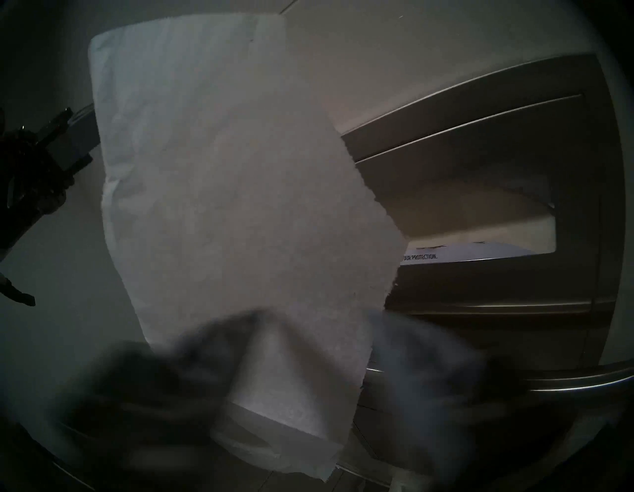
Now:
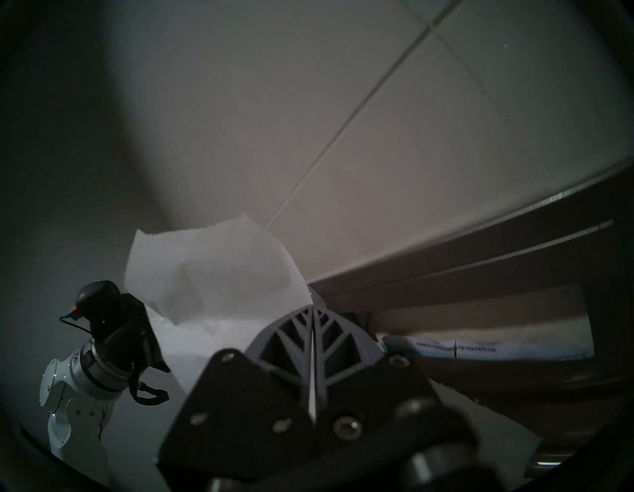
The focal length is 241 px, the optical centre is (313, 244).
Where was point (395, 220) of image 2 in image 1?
[360, 84]
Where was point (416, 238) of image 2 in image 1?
[380, 107]
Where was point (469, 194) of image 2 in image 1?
[447, 53]
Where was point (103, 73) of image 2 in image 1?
out of view
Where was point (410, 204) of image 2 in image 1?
[382, 63]
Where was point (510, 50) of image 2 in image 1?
out of view
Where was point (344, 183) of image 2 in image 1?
[309, 38]
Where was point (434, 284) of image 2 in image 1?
[389, 165]
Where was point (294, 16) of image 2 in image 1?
out of view
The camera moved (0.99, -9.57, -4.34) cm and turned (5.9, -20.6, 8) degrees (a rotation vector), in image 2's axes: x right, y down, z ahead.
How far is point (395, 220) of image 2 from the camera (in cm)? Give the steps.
In image 1: (360, 84)
Lens distortion: too large to triangulate
Estimated depth ≈ 21.3 cm
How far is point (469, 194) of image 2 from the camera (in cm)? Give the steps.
In image 1: (447, 53)
Lens distortion: too large to triangulate
Estimated depth ≈ 15.6 cm
